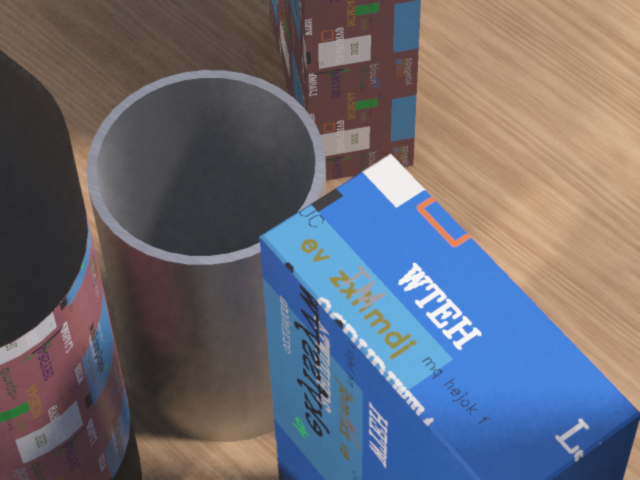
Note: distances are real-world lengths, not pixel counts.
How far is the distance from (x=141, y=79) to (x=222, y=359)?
17.2cm

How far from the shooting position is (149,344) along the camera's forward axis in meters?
0.583

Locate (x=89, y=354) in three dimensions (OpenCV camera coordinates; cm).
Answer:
(-6.5, 3.2, 51.5)

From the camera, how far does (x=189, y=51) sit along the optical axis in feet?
2.360

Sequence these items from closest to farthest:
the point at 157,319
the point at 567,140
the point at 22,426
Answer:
the point at 22,426
the point at 157,319
the point at 567,140

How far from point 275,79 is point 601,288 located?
6.01 inches

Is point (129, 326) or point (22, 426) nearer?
point (22, 426)

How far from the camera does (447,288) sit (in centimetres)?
44.0

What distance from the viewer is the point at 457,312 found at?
436 mm

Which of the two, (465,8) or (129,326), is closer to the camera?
(129,326)

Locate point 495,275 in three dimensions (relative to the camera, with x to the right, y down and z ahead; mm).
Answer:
(42, 9, 441)

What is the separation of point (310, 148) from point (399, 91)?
3.71 inches

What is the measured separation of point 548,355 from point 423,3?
32.5cm

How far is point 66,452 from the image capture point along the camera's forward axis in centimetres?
53.5

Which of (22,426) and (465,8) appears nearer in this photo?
(22,426)

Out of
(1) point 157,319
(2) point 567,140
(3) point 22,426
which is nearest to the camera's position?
(3) point 22,426

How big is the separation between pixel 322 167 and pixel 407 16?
88 millimetres

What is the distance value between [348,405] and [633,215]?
0.795 ft

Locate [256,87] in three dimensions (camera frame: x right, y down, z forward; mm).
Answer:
(-20, -47, 567)

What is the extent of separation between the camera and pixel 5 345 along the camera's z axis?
474 mm

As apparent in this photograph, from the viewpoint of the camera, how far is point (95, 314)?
20.12 inches

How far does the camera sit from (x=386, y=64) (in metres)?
0.632

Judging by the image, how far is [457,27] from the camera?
28.49 inches
